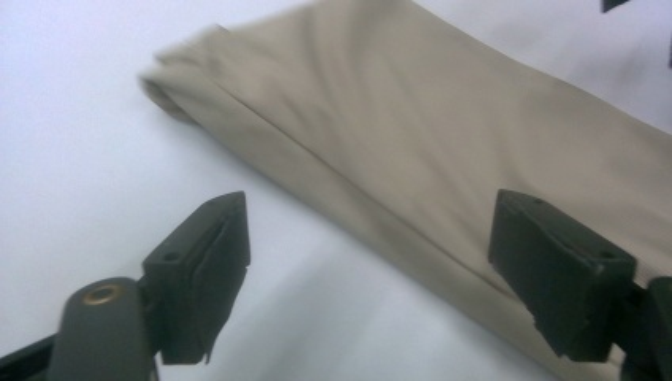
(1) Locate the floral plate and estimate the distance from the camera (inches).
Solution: I can't see the floral plate here.
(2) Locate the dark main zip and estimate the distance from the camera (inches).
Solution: I don't see the dark main zip anywhere in the frame.
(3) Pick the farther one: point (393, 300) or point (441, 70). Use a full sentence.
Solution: Of the pair point (393, 300) and point (441, 70), the one farther out is point (441, 70).
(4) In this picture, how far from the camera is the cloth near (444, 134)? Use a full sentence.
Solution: The camera is separated from the cloth near (444, 134) by 7.1 inches.
